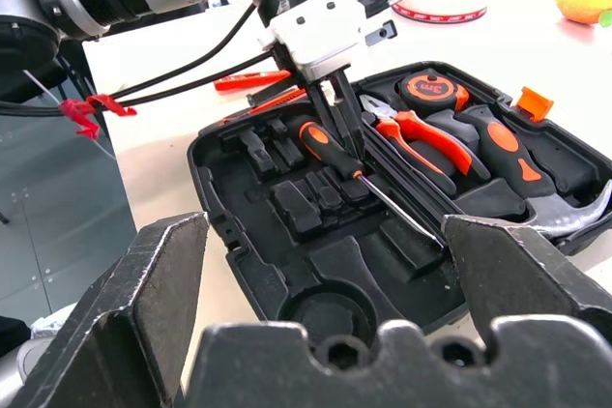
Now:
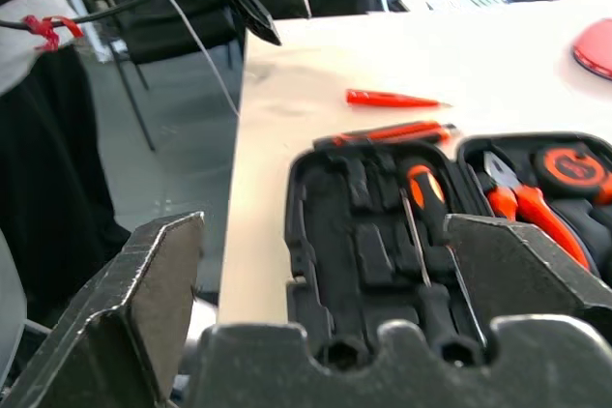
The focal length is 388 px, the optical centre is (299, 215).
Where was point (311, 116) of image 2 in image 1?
[185, 115]
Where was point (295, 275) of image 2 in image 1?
[230, 247]
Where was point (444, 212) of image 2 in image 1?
[344, 151]
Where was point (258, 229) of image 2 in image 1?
hidden
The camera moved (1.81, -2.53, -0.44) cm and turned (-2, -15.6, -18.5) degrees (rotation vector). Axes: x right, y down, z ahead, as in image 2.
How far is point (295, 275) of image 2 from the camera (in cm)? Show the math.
Match in image 1: (230, 247)
Lens distortion: small
Without the rotation = (230, 247) rotated by (2, 15.6, 18.5) degrees = (330, 227)
Disparity in y = 227 - 275 = -48 px
Pixels from centre = 227 - 215 = 12 px
Depth = (focal length × move down - pixels from centre × move ahead) / disparity = (388 × (-2.53) - 12 × (-0.44)) / (-48) = (-981.64 - (-5.28)) / (-48) = -976.36 / (-48) = 20.3 cm
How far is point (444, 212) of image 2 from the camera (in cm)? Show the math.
Match in image 1: (344, 151)
Lens distortion: small
Without the rotation = (344, 151) rotated by (2, 15.6, 18.5) degrees = (479, 169)
Disparity in y = 169 - 212 = -43 px
Pixels from centre = 169 - 215 = -46 px
Depth = (focal length × move down - pixels from centre × move ahead) / disparity = (388 × (-2.53) - (-46) × (-0.44)) / (-43) = (-981.64 - 20.24) / (-43) = -1001.88 / (-43) = 23.3 cm
